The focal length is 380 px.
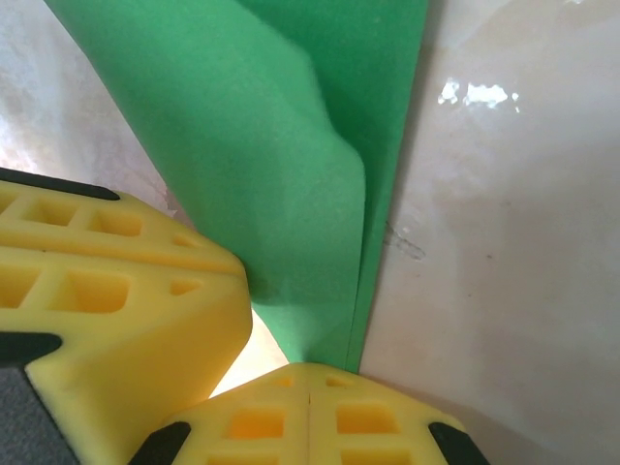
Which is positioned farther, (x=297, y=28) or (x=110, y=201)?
(x=110, y=201)

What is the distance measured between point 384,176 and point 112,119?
3.27 inches

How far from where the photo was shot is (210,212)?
90 millimetres

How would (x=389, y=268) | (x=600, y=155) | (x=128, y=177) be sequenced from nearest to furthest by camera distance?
1. (x=600, y=155)
2. (x=389, y=268)
3. (x=128, y=177)

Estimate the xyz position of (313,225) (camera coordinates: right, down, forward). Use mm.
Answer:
(1, -2, 75)

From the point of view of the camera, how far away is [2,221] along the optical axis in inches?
2.60

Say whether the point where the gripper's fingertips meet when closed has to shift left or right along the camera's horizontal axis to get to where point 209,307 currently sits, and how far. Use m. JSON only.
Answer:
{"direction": "left", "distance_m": 0.019}

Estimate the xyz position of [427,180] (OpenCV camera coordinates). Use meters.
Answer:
(0.019, -0.009, 0.062)

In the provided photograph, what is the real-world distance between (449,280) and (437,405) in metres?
0.027

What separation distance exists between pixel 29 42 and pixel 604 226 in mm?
157

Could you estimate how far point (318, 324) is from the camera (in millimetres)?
85

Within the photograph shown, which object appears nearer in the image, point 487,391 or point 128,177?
point 487,391

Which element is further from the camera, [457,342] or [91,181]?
[91,181]

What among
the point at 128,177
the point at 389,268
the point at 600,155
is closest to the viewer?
the point at 600,155

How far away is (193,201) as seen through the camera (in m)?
0.092

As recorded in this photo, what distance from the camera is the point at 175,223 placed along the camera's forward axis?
0.088m

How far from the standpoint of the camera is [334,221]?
72 millimetres

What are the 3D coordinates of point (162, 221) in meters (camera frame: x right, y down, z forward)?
(-0.033, -0.003, 0.086)

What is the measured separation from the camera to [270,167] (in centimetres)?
7.6

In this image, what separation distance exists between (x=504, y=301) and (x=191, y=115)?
0.071m

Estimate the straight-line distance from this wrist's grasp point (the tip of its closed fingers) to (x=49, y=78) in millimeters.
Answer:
121

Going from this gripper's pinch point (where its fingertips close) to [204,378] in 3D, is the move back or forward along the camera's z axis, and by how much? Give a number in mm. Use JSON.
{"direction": "back", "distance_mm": 20}

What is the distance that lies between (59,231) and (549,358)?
0.087 meters

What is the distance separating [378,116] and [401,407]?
51mm

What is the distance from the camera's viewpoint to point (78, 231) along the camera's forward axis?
0.072m

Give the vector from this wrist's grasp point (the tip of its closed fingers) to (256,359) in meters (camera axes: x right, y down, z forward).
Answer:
(-0.015, -0.002, 0.009)

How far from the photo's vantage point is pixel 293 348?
0.302ft
